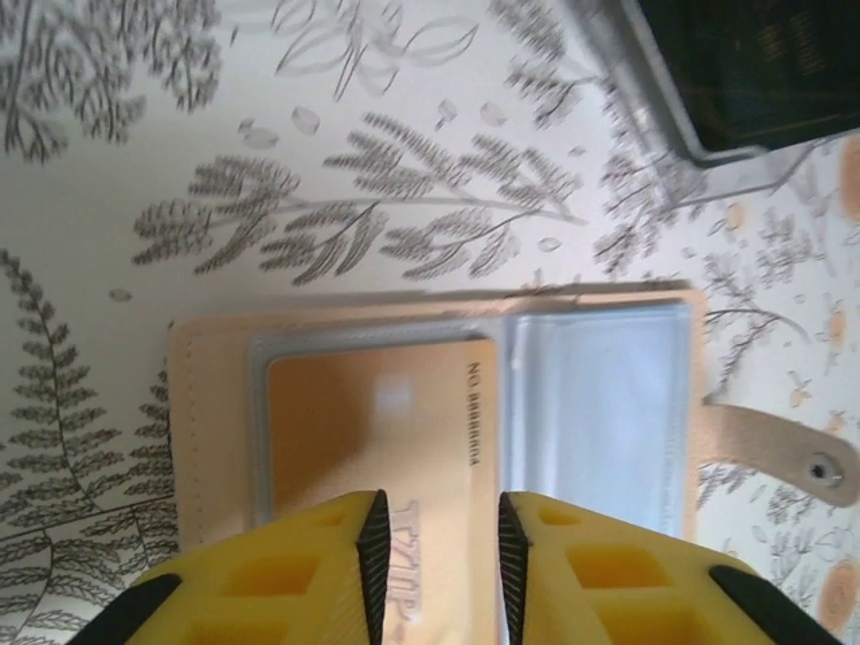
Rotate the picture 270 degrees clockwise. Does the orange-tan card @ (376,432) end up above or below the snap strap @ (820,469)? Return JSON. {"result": "below"}
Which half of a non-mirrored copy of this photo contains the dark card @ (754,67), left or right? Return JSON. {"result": "right"}
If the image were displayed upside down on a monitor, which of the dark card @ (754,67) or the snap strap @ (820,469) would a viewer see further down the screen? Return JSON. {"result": "the dark card"}
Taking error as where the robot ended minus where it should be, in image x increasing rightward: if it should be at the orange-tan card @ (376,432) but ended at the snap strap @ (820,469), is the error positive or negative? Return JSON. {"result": "positive"}
